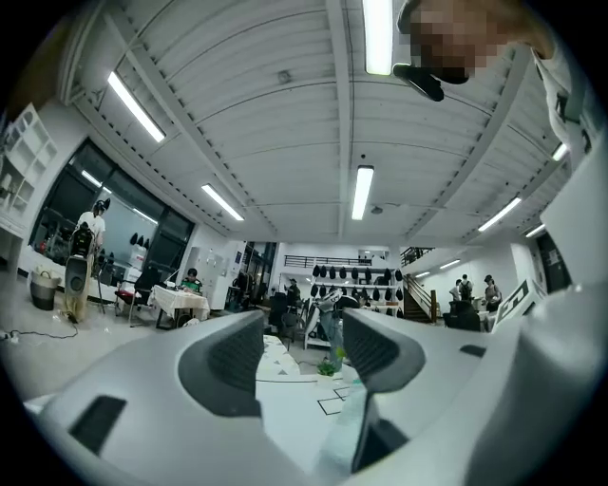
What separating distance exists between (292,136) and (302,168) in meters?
0.54

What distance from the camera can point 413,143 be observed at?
135.6cm

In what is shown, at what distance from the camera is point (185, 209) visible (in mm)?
3057

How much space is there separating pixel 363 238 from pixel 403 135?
2.84 meters

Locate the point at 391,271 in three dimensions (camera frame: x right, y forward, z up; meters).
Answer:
(1.944, 2.898, -0.677)

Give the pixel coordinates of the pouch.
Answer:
(344, 426)

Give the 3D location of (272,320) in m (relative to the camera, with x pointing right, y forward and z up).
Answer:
(-0.751, 2.974, -1.789)

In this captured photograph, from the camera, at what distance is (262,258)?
4.67m

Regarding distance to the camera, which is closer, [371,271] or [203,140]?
[203,140]

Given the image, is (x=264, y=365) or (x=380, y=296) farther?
(x=380, y=296)

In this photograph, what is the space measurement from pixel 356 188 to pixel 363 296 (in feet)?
7.21

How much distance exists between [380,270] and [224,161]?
3.74m

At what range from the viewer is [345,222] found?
3.37m

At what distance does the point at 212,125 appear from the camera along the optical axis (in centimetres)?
140.7

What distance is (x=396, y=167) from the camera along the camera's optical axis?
1.76m

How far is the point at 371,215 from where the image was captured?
9.744 feet

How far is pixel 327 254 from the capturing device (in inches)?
192.25

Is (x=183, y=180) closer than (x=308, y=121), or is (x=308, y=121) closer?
(x=308, y=121)
